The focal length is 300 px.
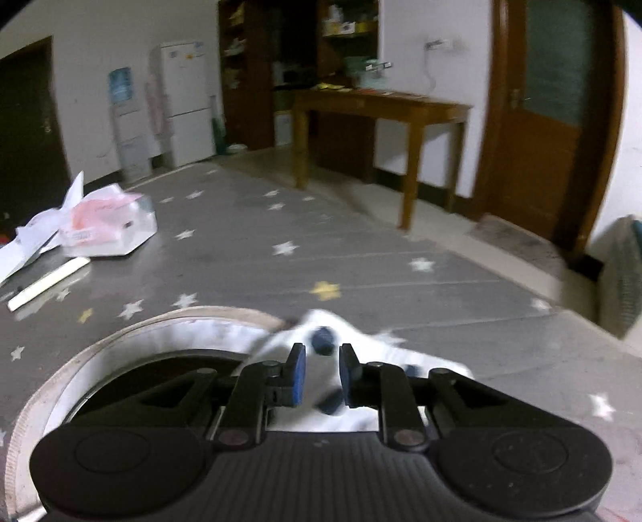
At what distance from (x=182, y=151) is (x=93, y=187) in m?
1.149

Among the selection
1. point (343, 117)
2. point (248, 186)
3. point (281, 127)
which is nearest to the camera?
point (248, 186)

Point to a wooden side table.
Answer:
(381,113)

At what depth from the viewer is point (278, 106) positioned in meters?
3.150

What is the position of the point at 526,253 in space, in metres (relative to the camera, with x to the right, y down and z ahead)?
(1.255, -0.152, 1.500)

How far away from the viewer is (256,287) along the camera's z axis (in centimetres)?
26.1

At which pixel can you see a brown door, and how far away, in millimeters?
[550,121], 1247 millimeters

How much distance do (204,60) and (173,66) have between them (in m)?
0.372

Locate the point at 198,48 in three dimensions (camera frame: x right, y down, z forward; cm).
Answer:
(-127.6, -240.0, 220.6)

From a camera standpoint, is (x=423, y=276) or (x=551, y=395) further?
(x=423, y=276)

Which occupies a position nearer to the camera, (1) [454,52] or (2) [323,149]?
(1) [454,52]

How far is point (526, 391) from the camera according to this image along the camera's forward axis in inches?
6.53

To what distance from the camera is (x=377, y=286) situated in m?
0.261

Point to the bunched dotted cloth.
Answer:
(333, 353)

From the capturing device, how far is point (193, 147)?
2808 mm

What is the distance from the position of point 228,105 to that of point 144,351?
3821mm

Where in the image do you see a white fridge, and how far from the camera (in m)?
(187, 100), 2.484 m

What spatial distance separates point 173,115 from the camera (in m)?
2.453

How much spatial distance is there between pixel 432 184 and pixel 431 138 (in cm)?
33.7

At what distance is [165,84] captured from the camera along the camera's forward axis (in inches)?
86.77

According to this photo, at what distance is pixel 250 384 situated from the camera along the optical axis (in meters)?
0.082
